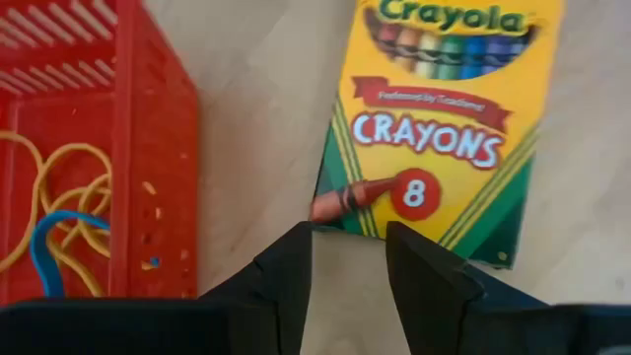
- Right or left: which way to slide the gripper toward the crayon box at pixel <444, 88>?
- Right.
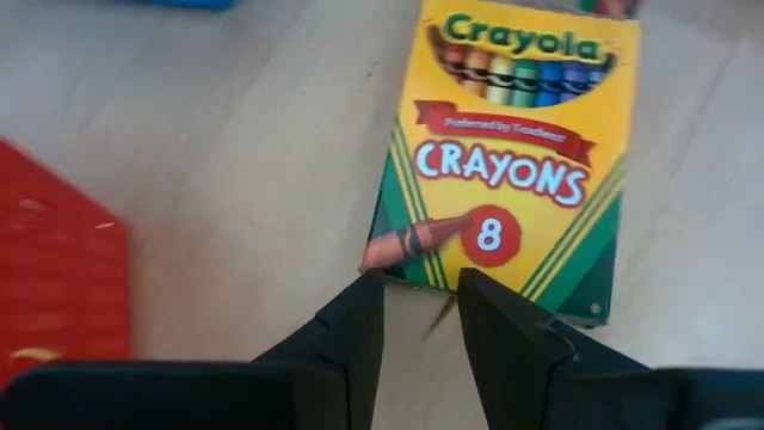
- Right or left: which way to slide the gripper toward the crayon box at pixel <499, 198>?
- Right.
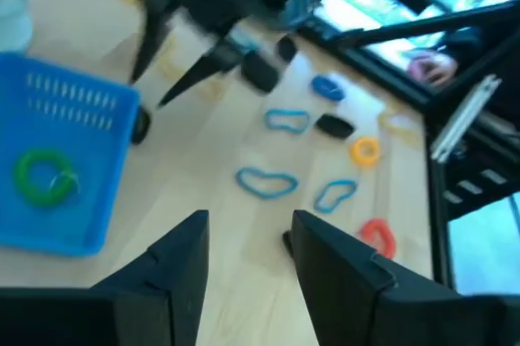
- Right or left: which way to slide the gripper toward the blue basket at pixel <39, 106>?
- Left.
